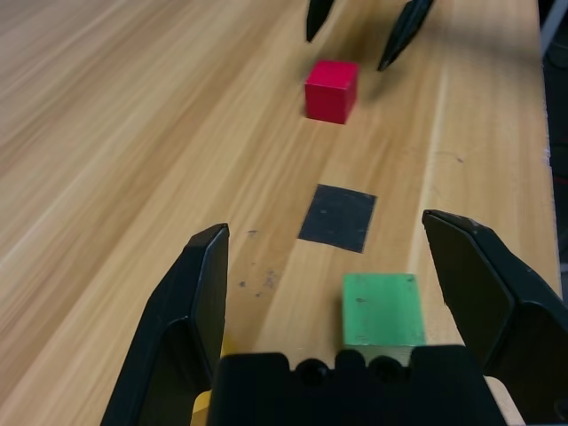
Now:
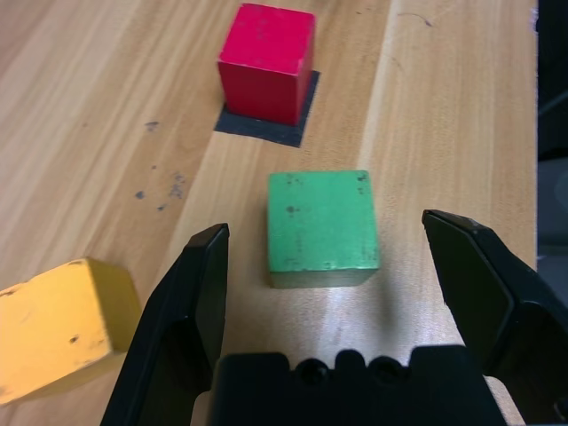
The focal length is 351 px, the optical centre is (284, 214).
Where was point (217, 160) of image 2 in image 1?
[300, 260]
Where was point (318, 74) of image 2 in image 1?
[374, 197]
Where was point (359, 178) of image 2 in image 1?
[409, 280]
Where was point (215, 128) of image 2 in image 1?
[298, 236]
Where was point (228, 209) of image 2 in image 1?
[308, 298]
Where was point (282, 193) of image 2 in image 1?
[353, 288]
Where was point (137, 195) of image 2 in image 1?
[240, 284]
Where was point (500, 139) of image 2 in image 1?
[525, 251]
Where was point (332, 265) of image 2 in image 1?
[390, 343]
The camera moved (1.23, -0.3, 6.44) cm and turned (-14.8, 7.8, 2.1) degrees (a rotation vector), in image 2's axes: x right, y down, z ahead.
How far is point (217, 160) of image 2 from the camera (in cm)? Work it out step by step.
Same point in image 1: (300, 260)
Lens distortion: small
Without the rotation = (300, 260) rotated by (14.8, -7.8, -2.1) degrees = (252, 169)
Parallax in x = 252 - 217 = 35 px
Pixels from centre = 252 - 284 = -32 px
Depth = (focal length * move right - pixels from centre * move ahead) / parallax = (351 * 1.23 - (-32) * 6.44) / 35 = (431.73 - (-206.08)) / 35 = 637.81 / 35 = 18.2 cm
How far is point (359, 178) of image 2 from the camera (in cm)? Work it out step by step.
Same point in image 1: (409, 280)
Lens distortion: small
Without the rotation = (409, 280) rotated by (14.8, -7.8, -2.1) degrees = (356, 184)
Parallax in y = 184 - 178 = 6 px, too small to triangulate
Estimated depth ≈ 13.9 cm
